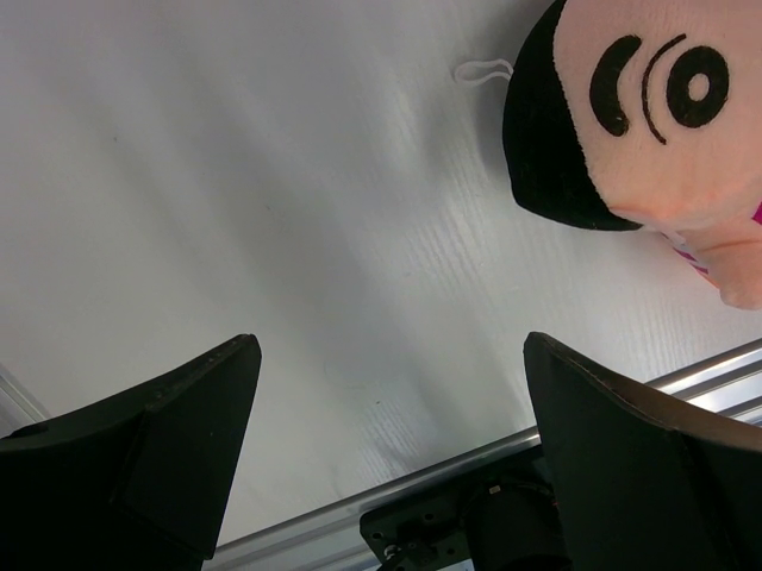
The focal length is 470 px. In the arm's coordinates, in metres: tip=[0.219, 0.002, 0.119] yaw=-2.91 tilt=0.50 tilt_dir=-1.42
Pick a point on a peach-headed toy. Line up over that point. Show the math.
Peach-headed toy: at (634, 119)
Spot straight below the gripper: (383, 250)
Error right in the image ≈ 0.079 m
Error up in the image ≈ 0.068 m
Image right, in the arm's axes = (cos(yaw), sin(yaw)) = (cos(-2.91), sin(-2.91)) = (-0.973, -0.230)
Image up, in the arm's axes = (-sin(yaw), cos(yaw)) = (0.230, -0.973)
Move = error right × image right + error up × image up = 0.079 × (-0.973, -0.230) + 0.068 × (0.230, -0.973) = (-0.061, -0.084) m
Goal = tip + move = (0.219, 0.002) + (-0.061, -0.084) = (0.158, -0.082) m
Length of the move = √((-0.061)² + (-0.084)²) = 0.104 m
Lined up before moving (within 0.02 m)? 0.104 ≥ 0.02, so no
